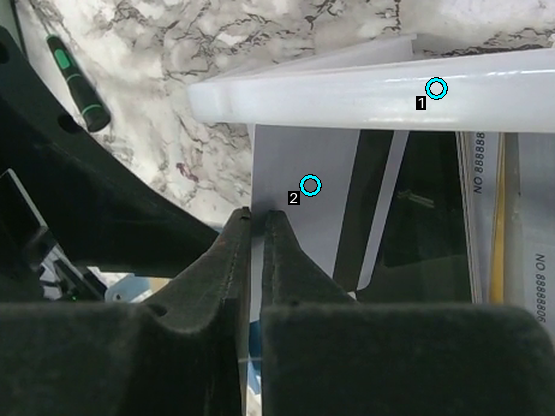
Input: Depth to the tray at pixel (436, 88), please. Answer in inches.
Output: 2.7 inches
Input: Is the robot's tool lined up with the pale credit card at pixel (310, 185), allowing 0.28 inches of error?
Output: no
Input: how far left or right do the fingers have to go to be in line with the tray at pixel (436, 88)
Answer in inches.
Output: 1.1 inches to the right
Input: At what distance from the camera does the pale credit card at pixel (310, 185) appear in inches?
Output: 5.7 inches
